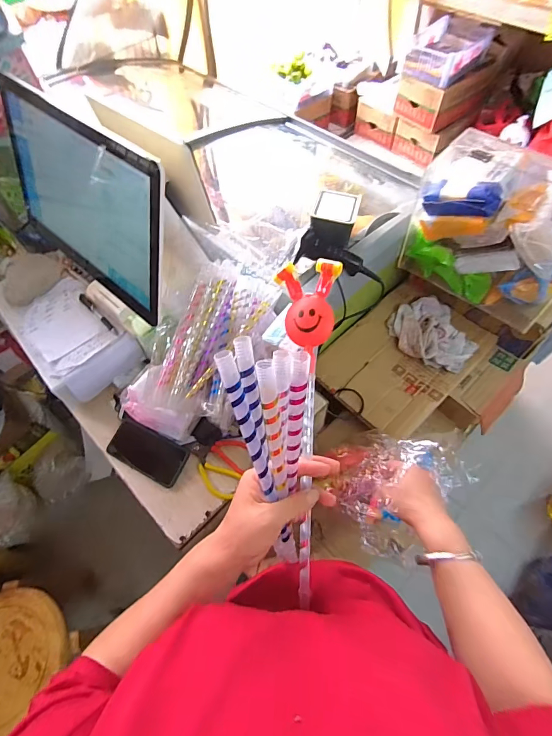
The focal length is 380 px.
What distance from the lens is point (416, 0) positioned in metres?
1.981

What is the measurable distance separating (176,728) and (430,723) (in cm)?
15.0

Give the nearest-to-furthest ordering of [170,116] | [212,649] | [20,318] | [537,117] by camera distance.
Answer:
1. [212,649]
2. [20,318]
3. [170,116]
4. [537,117]

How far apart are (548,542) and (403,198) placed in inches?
49.72

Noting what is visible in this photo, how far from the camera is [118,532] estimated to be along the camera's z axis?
52.73 inches

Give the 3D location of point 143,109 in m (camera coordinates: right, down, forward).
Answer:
(-0.545, -1.063, 1.529)

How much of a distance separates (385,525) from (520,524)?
1.026 m

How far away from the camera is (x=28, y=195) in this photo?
0.663 meters

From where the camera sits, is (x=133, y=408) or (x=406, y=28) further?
(x=406, y=28)

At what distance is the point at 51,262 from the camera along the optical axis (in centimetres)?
80.3

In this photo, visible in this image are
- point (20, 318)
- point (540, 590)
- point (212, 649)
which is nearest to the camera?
point (212, 649)

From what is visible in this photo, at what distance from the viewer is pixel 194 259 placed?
662 mm

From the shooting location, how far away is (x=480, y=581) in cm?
43.2

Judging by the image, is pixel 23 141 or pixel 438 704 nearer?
pixel 438 704

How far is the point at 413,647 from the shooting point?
0.303m

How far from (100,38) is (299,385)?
74.49 inches

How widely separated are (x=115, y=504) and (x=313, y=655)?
1.248m

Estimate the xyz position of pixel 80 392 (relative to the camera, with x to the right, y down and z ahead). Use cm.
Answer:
(-37.9, 4.5, 72.6)

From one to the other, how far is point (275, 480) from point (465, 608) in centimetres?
26.4

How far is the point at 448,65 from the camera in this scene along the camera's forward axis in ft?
6.541

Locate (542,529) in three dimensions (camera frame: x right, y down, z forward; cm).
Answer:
(92.4, 55.8, 136.5)

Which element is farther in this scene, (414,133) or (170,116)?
(414,133)

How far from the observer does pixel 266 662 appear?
0.277 m
